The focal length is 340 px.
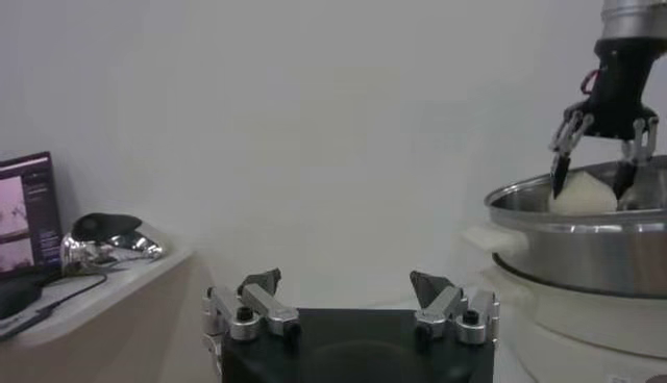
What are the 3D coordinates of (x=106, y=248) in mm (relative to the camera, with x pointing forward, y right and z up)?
(647, -435, -105)

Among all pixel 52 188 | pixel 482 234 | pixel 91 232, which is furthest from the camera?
pixel 52 188

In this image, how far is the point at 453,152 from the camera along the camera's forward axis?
2.222 feet

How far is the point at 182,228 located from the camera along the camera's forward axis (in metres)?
0.717

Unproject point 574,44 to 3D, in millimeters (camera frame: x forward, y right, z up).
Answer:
(644, 455, 282)

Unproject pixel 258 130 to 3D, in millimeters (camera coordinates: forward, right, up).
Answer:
(689, -153, 125)

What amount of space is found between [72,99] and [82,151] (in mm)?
108

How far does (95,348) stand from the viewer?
29.67 inches

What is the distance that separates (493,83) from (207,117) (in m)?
0.568

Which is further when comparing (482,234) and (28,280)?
(28,280)

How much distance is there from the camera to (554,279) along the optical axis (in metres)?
0.332

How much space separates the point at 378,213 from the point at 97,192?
23.31 inches

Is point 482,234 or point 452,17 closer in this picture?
point 482,234

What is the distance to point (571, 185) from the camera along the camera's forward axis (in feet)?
1.415

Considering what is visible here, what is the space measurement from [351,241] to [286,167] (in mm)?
203

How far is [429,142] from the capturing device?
677 mm

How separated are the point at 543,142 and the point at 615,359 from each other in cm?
46.1

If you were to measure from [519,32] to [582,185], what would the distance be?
374mm

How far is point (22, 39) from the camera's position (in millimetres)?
691

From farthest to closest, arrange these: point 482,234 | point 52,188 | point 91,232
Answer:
point 52,188 > point 91,232 > point 482,234

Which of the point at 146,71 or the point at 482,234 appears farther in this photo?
the point at 146,71

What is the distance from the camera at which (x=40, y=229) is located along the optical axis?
2.287 ft

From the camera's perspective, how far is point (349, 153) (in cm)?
68.6
